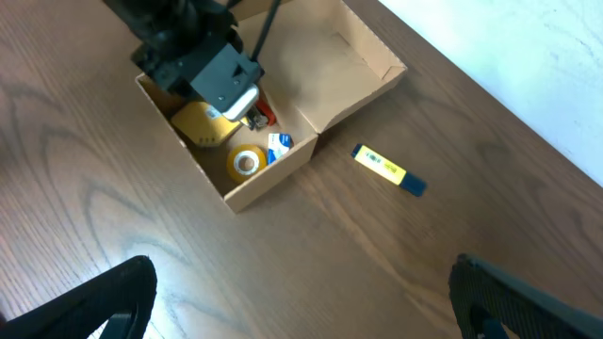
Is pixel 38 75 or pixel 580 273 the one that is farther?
pixel 38 75

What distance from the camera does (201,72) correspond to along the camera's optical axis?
286 millimetres

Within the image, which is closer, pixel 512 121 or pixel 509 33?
pixel 509 33

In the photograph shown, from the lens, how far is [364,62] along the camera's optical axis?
417mm

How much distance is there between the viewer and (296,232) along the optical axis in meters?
0.425

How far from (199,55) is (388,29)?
1.263 feet

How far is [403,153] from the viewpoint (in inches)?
18.58

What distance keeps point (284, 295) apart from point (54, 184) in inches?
13.91

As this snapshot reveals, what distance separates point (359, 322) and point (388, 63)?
0.338m

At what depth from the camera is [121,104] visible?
463 mm

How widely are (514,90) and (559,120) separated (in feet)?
0.251

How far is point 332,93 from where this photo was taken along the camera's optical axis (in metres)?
0.387

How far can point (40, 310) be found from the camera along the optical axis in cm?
6.2

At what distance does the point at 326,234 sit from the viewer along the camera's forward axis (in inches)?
16.82

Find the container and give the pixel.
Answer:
(274, 173)

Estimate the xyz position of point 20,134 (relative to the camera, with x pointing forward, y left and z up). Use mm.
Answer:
(439, 404, 49)

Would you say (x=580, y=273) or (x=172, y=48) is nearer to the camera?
(x=172, y=48)

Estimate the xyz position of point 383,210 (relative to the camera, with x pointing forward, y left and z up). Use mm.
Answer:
(443, -124, -61)
